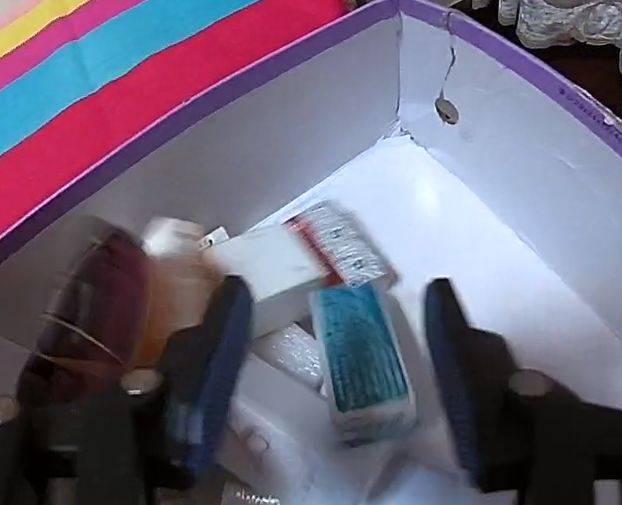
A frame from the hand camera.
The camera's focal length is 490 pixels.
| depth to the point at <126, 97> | 23.5 centimetres. |
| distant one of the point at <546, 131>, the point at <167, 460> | The point at <546, 131>. |
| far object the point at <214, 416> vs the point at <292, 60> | The point at <292, 60>. |
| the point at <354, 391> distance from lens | 19.8 centimetres. |
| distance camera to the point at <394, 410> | 19.1 centimetres. |
